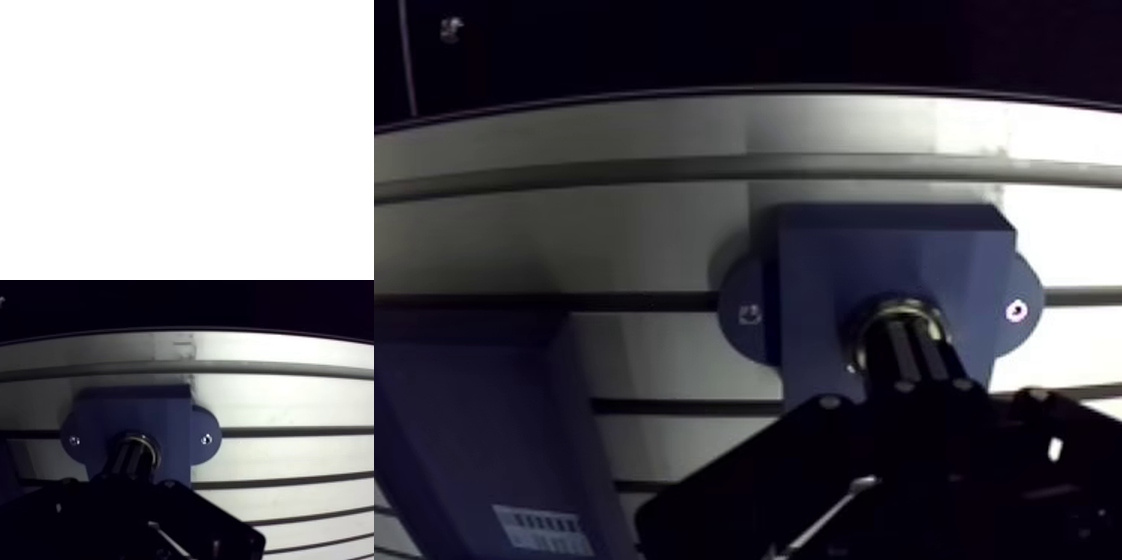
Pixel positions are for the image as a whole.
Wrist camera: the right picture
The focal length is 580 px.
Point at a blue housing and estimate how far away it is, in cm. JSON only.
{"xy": [817, 271], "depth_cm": 17.7}
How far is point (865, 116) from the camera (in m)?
0.179
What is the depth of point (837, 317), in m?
0.184
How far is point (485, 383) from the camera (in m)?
0.218
